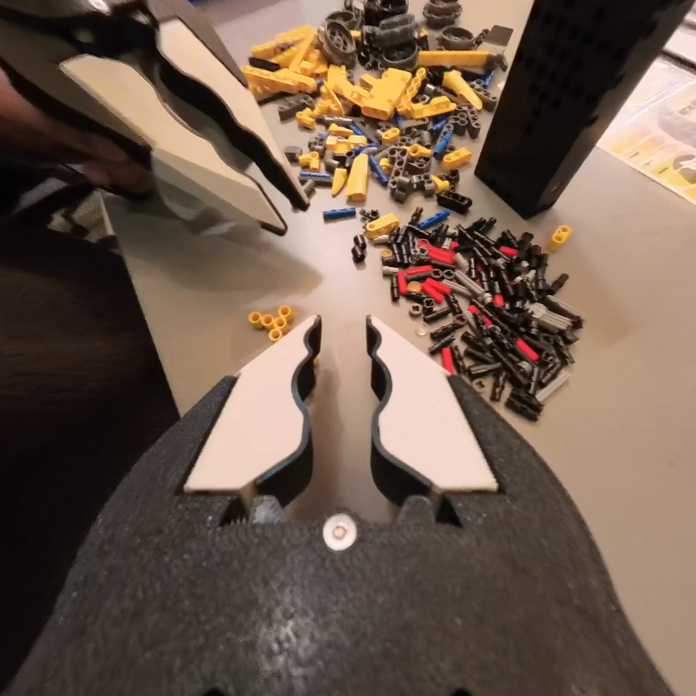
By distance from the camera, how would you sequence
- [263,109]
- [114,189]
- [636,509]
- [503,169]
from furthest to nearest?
[263,109], [114,189], [503,169], [636,509]

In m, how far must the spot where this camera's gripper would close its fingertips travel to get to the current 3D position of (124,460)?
0.141

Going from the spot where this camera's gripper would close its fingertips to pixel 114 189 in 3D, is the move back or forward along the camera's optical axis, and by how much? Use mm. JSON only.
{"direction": "forward", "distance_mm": 64}

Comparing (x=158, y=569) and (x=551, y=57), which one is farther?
(x=551, y=57)

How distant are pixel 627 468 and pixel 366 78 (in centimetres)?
34.4

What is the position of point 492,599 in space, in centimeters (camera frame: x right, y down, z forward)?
(2.2, 3.8, 4.4)

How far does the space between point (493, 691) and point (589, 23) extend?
220 mm

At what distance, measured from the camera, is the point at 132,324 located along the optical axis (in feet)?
0.632

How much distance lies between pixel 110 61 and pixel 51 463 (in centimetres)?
17.8

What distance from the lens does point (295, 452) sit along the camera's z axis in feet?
0.230

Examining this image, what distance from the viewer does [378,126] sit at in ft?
0.787

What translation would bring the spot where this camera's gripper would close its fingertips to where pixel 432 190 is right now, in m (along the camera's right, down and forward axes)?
(0.061, -0.098, 0.057)

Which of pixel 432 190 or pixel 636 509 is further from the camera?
pixel 432 190

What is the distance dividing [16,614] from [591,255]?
33.8 centimetres

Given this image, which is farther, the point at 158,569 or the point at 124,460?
the point at 124,460

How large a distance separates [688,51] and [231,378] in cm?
45.7

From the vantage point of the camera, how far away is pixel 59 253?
7.95 inches

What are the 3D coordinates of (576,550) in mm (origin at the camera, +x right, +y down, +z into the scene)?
(42, 37, 53)

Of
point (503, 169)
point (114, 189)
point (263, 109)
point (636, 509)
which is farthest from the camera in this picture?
point (263, 109)

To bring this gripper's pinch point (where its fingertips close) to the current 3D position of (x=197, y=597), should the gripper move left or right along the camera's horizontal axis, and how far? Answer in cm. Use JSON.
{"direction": "left", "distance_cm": 2.3}

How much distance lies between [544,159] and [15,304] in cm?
30.3

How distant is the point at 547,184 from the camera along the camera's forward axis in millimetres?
175

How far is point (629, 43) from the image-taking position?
0.387ft

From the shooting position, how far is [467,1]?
1.052 ft

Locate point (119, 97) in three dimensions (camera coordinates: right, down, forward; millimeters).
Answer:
(-98, -107, 124)

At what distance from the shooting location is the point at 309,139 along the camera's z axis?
9.74 inches

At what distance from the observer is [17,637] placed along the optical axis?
11.6 centimetres
